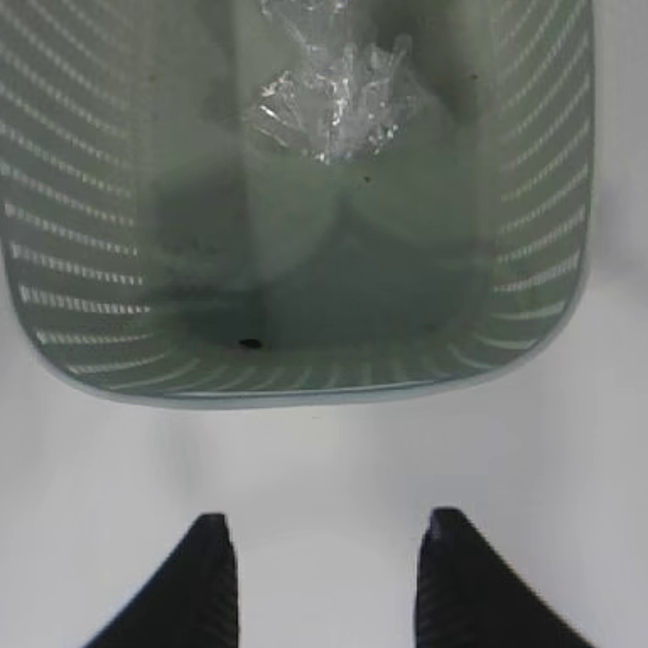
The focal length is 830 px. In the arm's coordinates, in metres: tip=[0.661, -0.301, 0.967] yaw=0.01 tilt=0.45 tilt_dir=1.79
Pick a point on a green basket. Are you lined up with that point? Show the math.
Green basket: at (196, 265)
Going straight down, the gripper lands at: (361, 438)
Gap right in the image ≈ -0.058 m
Gap up in the image ≈ 0.063 m
Image right, in the arm's axes = (cos(yaw), sin(yaw)) = (cos(0.01), sin(0.01)) = (1.000, 0.010)
Image up, in the arm's axes = (-sin(yaw), cos(yaw)) = (-0.010, 1.000)
Move = gap right · image right + gap up · image up = -0.058 · (1.000, 0.010) + 0.063 · (-0.010, 1.000) = (-0.059, 0.062) m
New position = tip + move = (0.661, -0.301) + (-0.059, 0.062) = (0.602, -0.239) m
Length of the move = √((-0.059)² + 0.062²) = 0.086 m
Lined up (within 0.02 m)? 0.086 ≥ 0.02, so no
